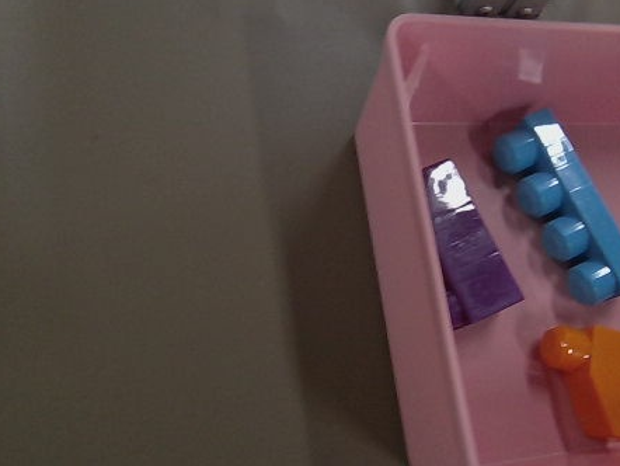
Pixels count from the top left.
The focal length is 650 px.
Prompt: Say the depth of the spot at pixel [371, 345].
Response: 0.380m or so.

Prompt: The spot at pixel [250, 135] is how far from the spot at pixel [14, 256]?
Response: 0.149m

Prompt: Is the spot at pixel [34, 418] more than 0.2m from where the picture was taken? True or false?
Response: true

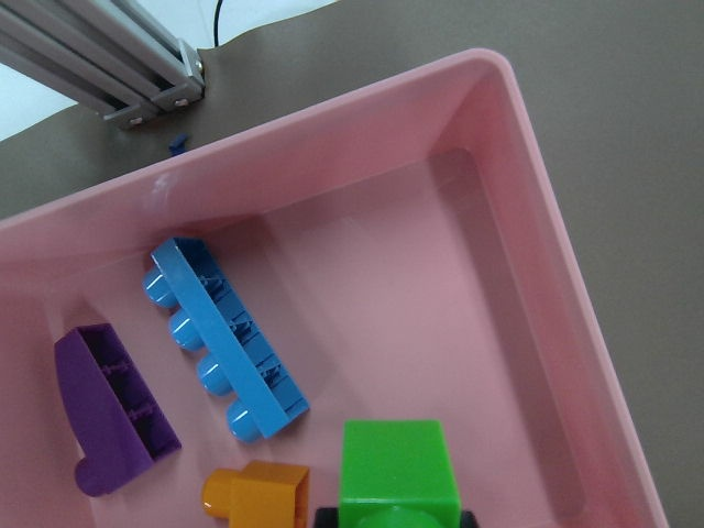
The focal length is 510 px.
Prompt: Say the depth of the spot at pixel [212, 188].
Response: 0.264m or so.

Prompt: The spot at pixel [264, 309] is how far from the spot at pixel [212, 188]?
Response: 0.091m

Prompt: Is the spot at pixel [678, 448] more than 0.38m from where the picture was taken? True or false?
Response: false

